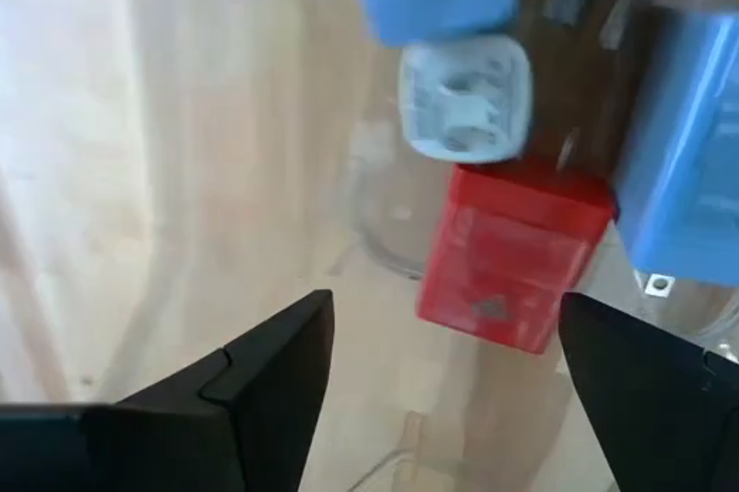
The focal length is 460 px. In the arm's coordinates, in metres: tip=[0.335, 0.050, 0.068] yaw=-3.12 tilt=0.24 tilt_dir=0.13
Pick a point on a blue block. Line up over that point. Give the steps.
Blue block: pixel (736, 151)
Going straight down, the gripper lands at: (468, 261)
Error right in the image ~ 0.057 m
Error up in the image ~ 0.041 m
Image right, in the arm's axes = (cos(yaw), sin(yaw)) = (cos(-3.12), sin(-3.12)) = (-1.000, -0.022)
Image up, in the arm's axes = (-sin(yaw), cos(yaw)) = (0.022, -1.000)
Move = error right * image right + error up * image up = 0.057 * (-1.000, -0.022) + 0.041 * (0.022, -1.000) = (-0.056, -0.042) m
New position = tip + move = (0.335, 0.050) + (-0.056, -0.042) = (0.279, 0.008) m
Length of the move = sqrt((-0.056)**2 + (-0.042)**2) = 0.070 m
Lined up already (within 0.02 m)? 0.070 >= 0.02, so no
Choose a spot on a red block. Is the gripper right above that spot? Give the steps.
Red block: pixel (508, 258)
Going straight down, the gripper lands at: (468, 261)
Error right in the image ~ 0.012 m
Error up in the image ~ 0.002 m
Image right, in the arm's axes = (cos(yaw), sin(yaw)) = (cos(-3.12), sin(-3.12)) = (-1.000, -0.022)
Image up, in the arm's axes = (-sin(yaw), cos(yaw)) = (0.022, -1.000)
Move = error right * image right + error up * image up = 0.012 * (-1.000, -0.022) + 0.002 * (0.022, -1.000) = (-0.012, -0.002) m
New position = tip + move = (0.335, 0.050) + (-0.012, -0.002) = (0.323, 0.048) m
Length of the move = sqrt((-0.012)**2 + (-0.002)**2) = 0.012 m
Lined up (within 0.02 m)? 0.012 < 0.02, so yes
